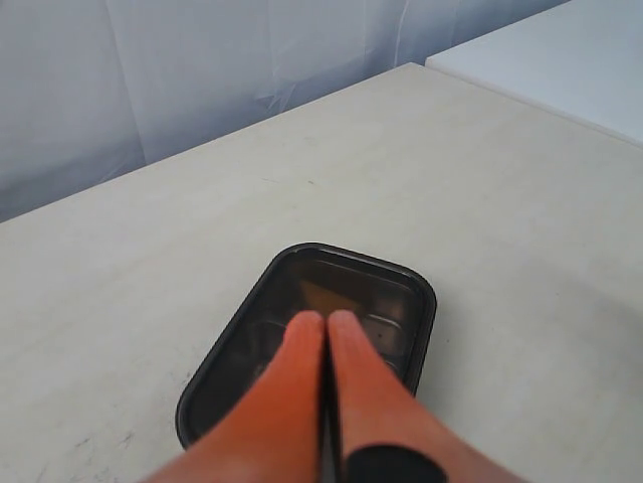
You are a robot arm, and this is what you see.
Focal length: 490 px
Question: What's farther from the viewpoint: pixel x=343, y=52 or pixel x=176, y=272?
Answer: pixel x=343, y=52

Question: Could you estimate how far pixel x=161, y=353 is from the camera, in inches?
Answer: 18.0

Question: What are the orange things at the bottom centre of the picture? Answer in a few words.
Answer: The gripper's fingers

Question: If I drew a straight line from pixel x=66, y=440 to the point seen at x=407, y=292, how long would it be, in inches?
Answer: 12.2

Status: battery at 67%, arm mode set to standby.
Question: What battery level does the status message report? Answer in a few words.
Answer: 67%

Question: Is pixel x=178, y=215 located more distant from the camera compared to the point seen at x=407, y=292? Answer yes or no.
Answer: yes

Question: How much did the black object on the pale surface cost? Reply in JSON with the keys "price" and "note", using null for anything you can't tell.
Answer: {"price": null, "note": "The price can't be told from the photo."}

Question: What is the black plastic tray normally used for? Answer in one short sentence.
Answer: It is normally used for holding food or other small items.

